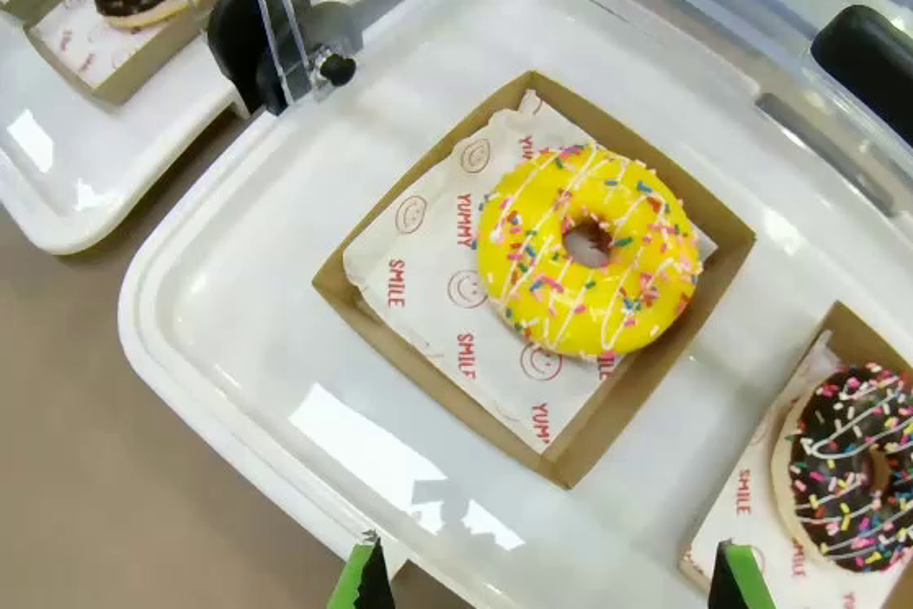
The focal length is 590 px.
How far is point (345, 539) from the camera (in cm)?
21.5
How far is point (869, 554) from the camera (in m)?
0.224
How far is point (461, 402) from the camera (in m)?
0.249
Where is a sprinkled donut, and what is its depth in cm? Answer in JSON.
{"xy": [858, 518], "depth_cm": 22.1}
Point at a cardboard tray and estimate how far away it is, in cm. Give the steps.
Position in the image: (585, 438)
Opposite edges: (413, 168), (667, 371)
Span in the image = sqrt((667 - 413)^2 + (371 - 168)^2) = 325 px
Real span: about 13.6 cm
Distance = focal length * real span / span in the image = 590 * 13.6 / 325 = 24.7 cm
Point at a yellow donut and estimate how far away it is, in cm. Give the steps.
Position in the image: (582, 311)
Opposite edges: (514, 168), (656, 335)
Span in the image = sqrt((656 - 514)^2 + (335 - 168)^2) = 219 px
Real span: about 9.1 cm
Distance = focal length * real span / span in the image = 590 * 9.1 / 219 = 24.5 cm
